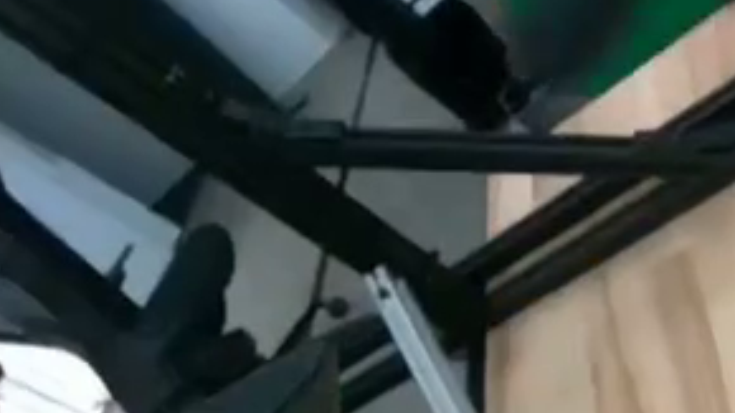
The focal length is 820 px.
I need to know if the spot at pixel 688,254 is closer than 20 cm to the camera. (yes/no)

no

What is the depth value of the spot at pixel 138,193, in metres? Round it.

roughly 4.68 m

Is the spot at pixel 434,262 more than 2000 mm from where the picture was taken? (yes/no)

no

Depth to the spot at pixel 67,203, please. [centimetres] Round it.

roughly 434 cm

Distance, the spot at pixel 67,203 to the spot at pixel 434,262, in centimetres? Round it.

roughly 401 cm

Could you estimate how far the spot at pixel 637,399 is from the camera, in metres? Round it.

roughly 0.48 m

